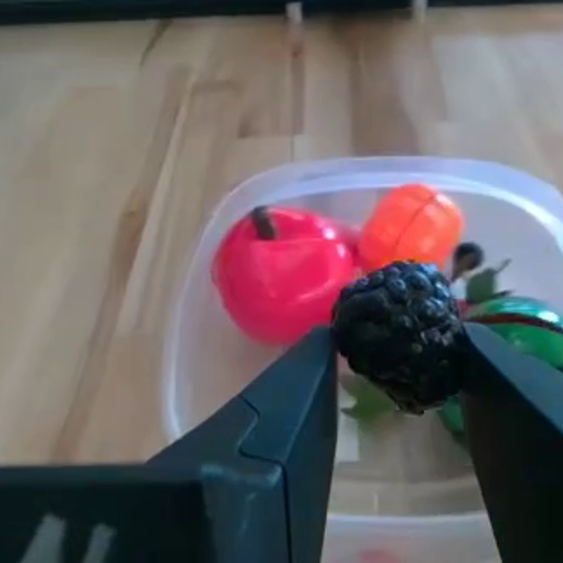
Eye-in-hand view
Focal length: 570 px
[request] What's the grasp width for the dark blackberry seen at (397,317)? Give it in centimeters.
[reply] 2.2 centimeters
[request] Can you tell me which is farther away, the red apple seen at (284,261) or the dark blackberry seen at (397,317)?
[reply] The red apple
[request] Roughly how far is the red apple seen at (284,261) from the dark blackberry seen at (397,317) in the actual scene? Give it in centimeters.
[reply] 11.8 centimeters
